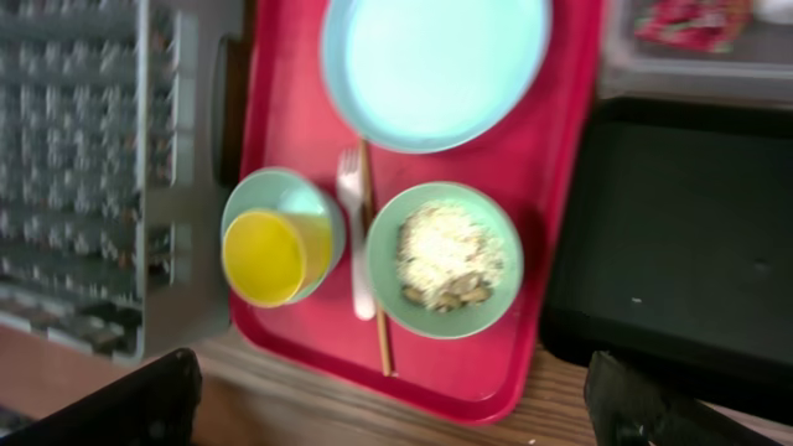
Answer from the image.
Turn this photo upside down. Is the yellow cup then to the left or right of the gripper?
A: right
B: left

A

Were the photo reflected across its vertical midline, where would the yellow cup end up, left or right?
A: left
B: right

B

